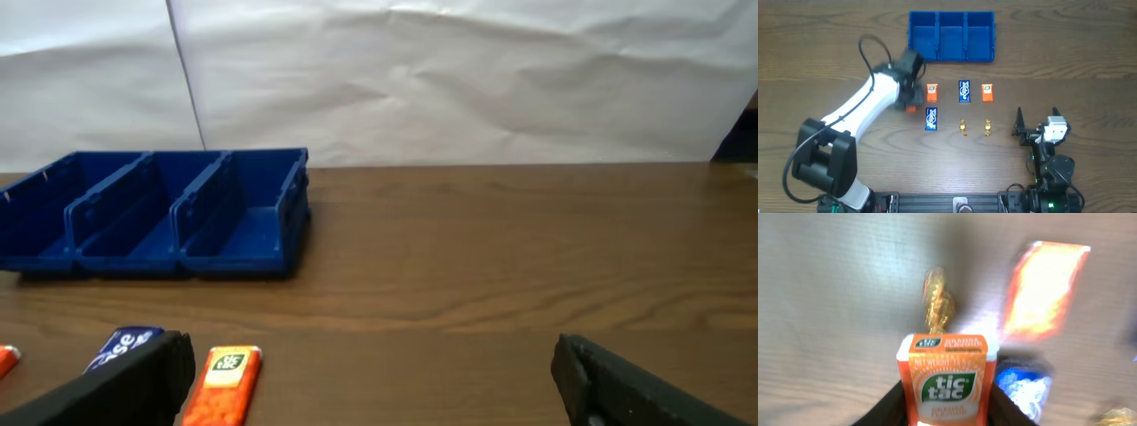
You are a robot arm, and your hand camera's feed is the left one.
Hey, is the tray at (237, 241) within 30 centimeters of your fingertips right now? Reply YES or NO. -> NO.
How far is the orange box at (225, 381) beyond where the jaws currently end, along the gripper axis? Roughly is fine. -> About 10 centimeters.
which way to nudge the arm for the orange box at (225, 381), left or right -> Left.
